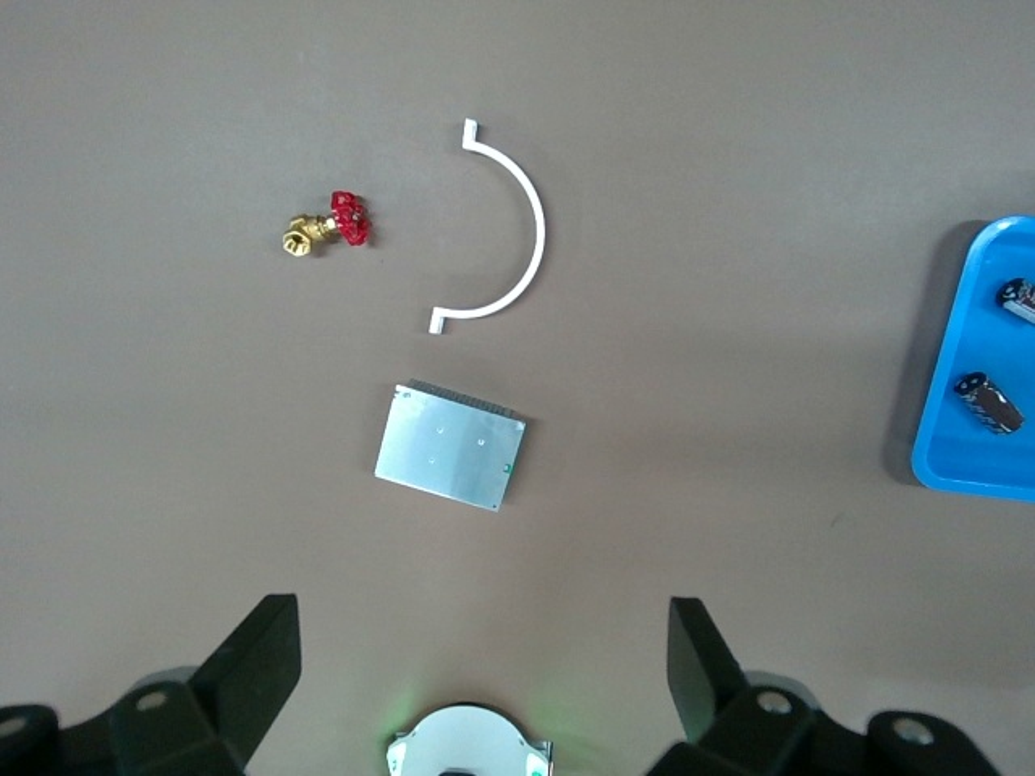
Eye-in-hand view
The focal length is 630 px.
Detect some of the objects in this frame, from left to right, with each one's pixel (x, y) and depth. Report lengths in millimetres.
1. brass valve: [304, 231], 578 mm
2. silver metal box: [435, 440], 613 mm
3. white curved handle: [439, 316], 600 mm
4. blue plastic tray: [953, 451], 632 mm

